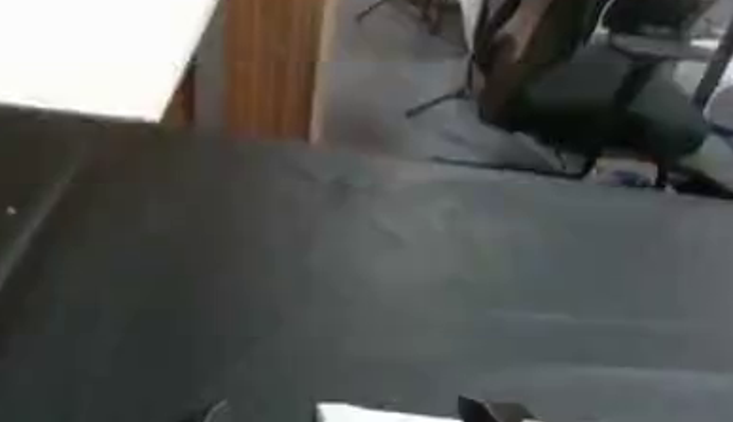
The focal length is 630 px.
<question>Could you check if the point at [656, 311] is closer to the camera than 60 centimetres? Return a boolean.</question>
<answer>true</answer>
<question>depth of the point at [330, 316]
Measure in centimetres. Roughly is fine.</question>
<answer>30</answer>
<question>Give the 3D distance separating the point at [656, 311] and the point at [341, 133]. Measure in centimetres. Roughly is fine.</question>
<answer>202</answer>
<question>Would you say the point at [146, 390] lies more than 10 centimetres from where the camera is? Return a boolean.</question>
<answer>true</answer>
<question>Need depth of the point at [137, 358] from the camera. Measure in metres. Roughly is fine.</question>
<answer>0.26</answer>
